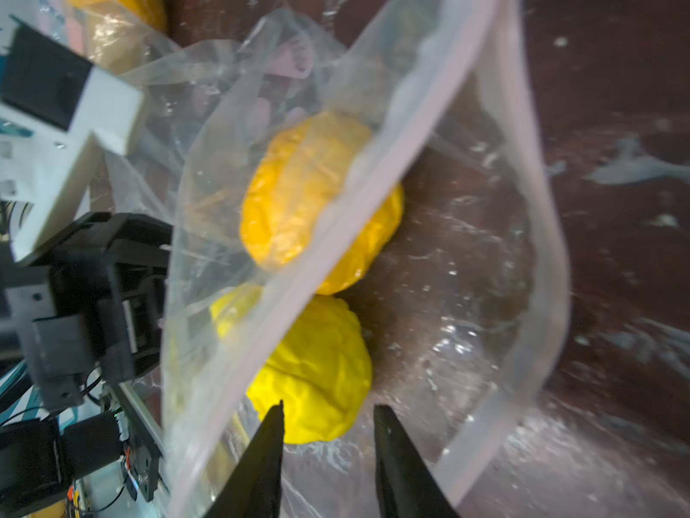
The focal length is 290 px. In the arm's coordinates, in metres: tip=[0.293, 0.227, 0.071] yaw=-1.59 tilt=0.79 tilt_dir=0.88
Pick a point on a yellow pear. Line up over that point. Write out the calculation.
Yellow pear: pixel (314, 372)
Where the gripper would land: (406, 364)
Gap right in the picture ≈ -0.023 m
Gap up in the picture ≈ 0.004 m
Picture right, in the arm's axes = (cos(yaw), sin(yaw)) = (cos(-1.59), sin(-1.59)) = (-0.019, -1.000)
Picture up, in the arm's axes = (-sin(yaw), cos(yaw)) = (1.000, -0.019)
Move = gap right × picture right + gap up × picture up = -0.023 × (-0.019, -1.000) + 0.004 × (1.000, -0.019) = (0.004, 0.023) m
Target = tip + move = (0.293, 0.227) + (0.004, 0.023) = (0.297, 0.250) m
Length of the move = √(0.004² + 0.023²) = 0.023 m
Lined up before the move (within 0.02 m)? 0.023 ≥ 0.02, so no
